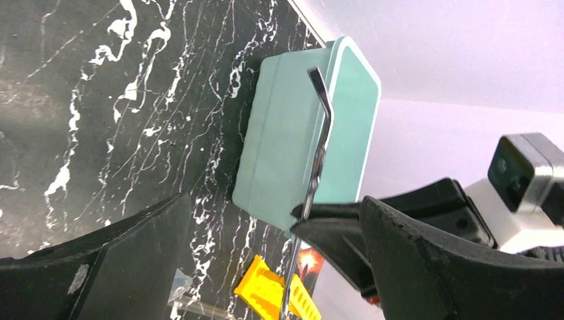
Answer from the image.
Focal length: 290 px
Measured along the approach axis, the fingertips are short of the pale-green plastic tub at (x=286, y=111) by 23.4 cm.
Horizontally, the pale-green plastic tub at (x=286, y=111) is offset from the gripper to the right.
